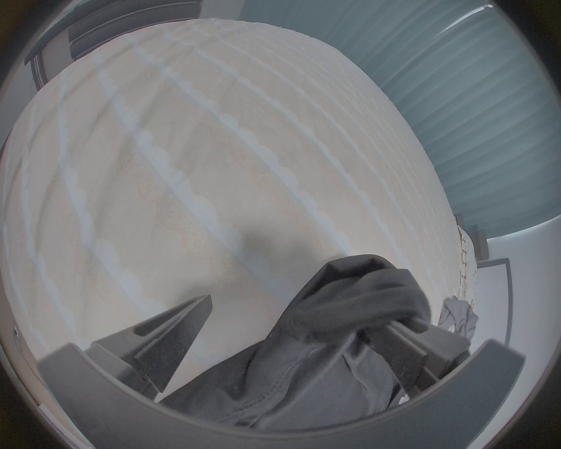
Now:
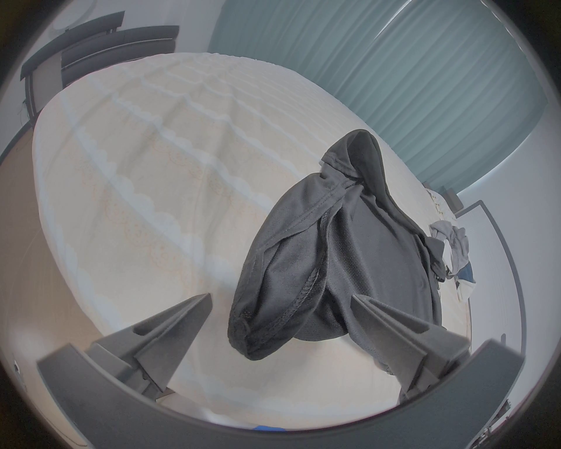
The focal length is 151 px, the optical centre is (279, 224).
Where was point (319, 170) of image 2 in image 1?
[259, 338]
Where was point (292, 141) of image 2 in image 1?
[222, 259]
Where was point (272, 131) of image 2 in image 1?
[176, 236]
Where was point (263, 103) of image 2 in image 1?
[210, 119]
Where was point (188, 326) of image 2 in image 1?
on the gripper
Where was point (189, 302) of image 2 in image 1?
on the gripper
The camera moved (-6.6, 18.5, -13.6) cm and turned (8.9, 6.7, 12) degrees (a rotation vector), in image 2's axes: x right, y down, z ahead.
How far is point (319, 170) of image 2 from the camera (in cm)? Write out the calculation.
In image 1: (259, 338)
Lens distortion: too large to triangulate
Estimated depth ≈ 21.8 cm
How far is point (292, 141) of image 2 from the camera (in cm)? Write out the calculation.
In image 1: (222, 259)
Lens distortion: too large to triangulate
Estimated depth ≈ 22.8 cm
